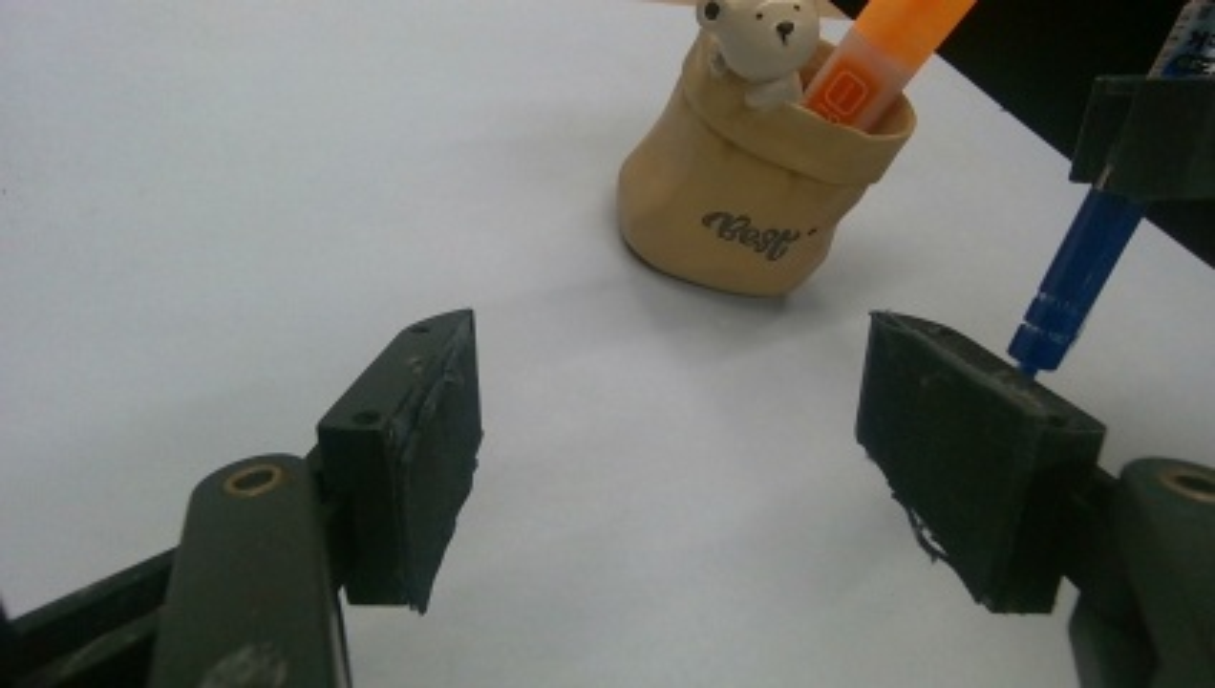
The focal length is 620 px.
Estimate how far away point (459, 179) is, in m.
0.237
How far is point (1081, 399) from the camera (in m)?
0.270
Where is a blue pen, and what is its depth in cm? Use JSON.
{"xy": [1101, 225], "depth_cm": 13.7}
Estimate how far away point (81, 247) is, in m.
0.170
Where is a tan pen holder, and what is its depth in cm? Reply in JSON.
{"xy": [743, 179], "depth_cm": 19.9}
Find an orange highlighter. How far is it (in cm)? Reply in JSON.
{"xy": [901, 30], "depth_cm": 19.7}
